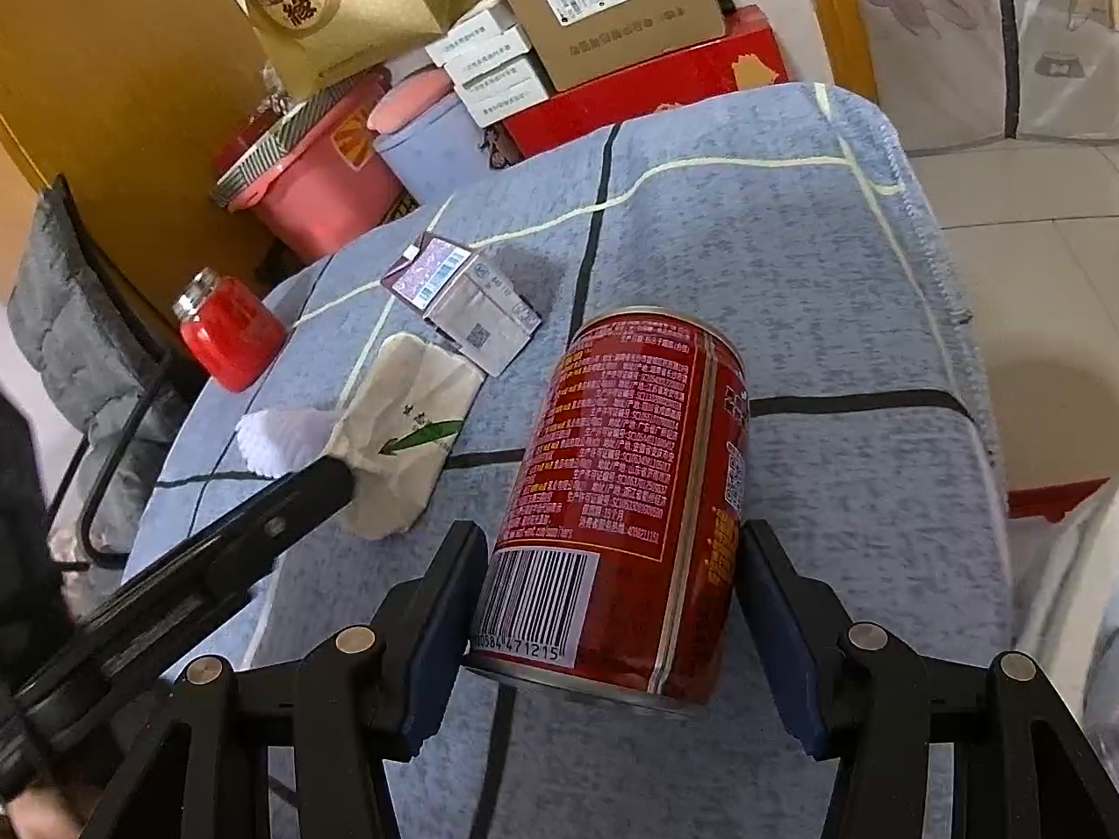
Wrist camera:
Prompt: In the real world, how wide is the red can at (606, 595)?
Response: Approx. 2 inches.

